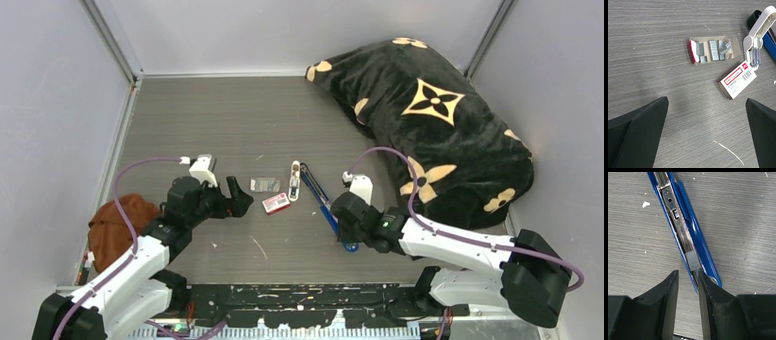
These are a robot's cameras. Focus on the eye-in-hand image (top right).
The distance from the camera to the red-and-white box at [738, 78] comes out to 0.24 m.
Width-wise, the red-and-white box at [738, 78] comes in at 0.04 m.
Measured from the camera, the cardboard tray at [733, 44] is 0.25 m away.
